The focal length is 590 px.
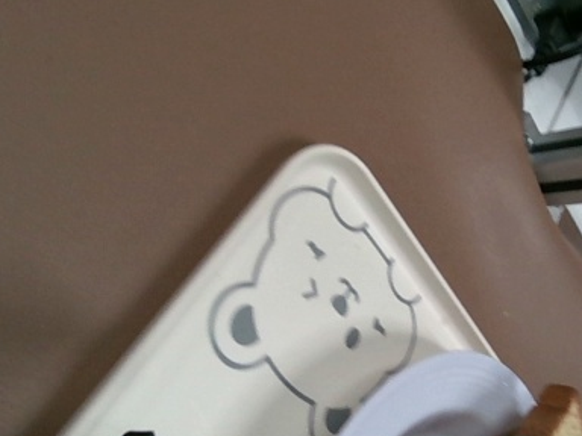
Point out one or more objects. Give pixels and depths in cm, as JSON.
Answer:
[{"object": "tray", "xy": [184, 379], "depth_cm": 22.9}, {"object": "plate", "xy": [440, 400], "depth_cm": 27.9}]

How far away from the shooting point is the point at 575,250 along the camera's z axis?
0.428 metres

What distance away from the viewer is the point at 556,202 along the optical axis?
0.384m

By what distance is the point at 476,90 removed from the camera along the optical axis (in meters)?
0.363

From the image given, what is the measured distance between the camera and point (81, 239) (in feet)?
0.700

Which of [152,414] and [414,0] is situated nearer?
[152,414]

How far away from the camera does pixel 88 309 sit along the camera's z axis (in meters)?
0.213

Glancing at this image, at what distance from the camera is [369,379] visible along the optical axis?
293mm

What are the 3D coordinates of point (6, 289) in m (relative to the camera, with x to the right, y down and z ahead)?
(-0.089, 0.023, 0.198)

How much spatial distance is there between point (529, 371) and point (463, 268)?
10.8 centimetres

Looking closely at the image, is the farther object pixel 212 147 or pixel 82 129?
pixel 212 147

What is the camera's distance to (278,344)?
25.8 cm

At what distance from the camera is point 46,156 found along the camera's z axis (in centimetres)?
20.9

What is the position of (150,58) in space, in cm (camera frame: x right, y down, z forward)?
(-5.2, -6.1, 23.5)

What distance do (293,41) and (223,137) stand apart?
63 mm

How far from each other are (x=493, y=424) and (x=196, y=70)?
9.35 inches

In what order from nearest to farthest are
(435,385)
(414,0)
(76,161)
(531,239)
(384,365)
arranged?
1. (76,161)
2. (435,385)
3. (384,365)
4. (414,0)
5. (531,239)
